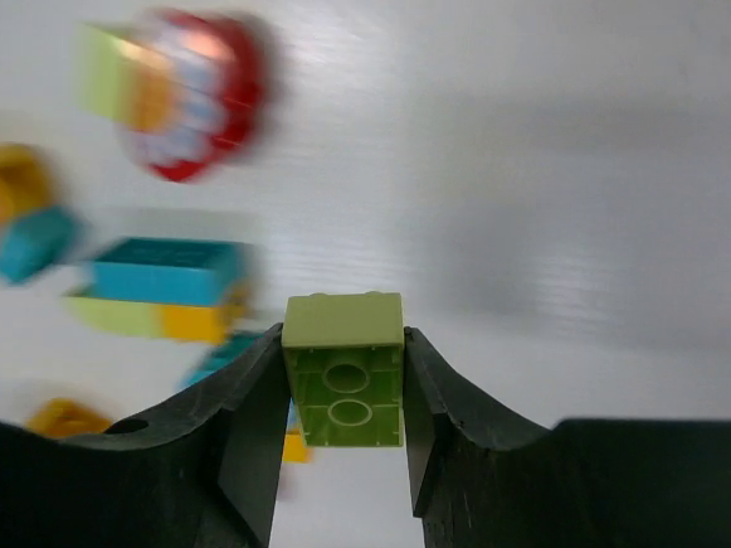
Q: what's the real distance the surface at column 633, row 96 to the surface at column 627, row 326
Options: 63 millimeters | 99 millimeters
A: 99 millimeters
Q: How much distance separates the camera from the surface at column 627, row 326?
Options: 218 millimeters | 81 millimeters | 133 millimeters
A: 218 millimeters
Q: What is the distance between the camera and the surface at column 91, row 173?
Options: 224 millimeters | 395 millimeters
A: 224 millimeters
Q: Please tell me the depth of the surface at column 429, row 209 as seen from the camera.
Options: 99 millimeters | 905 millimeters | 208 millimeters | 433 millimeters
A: 208 millimeters
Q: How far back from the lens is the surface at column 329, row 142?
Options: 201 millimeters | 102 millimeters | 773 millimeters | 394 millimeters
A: 201 millimeters
